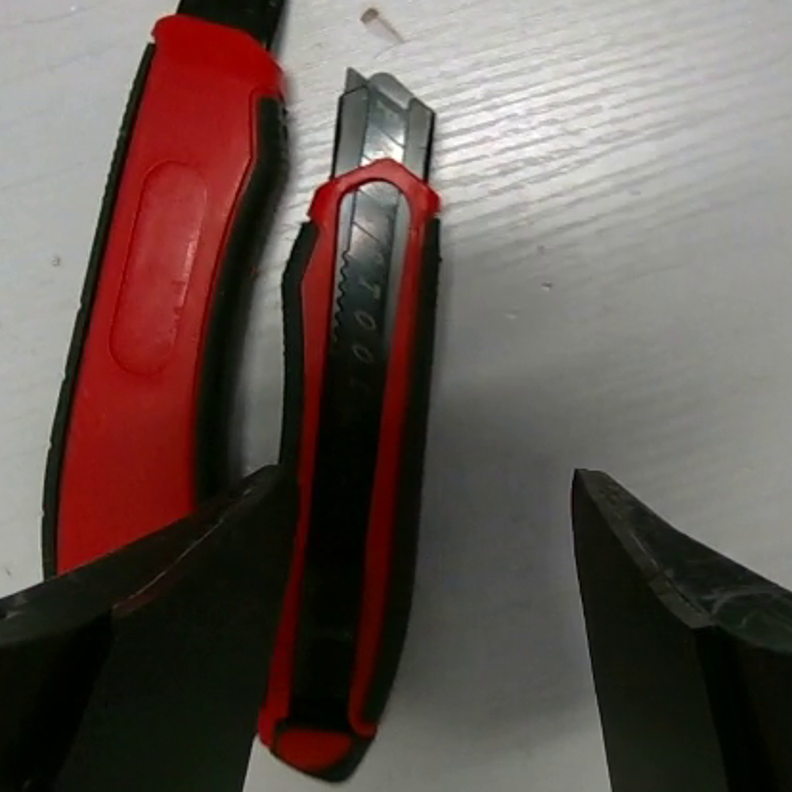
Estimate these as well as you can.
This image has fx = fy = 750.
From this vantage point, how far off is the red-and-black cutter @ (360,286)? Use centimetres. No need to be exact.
15cm
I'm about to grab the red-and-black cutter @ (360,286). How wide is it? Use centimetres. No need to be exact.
3cm
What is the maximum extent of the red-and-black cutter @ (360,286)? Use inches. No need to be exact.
6in
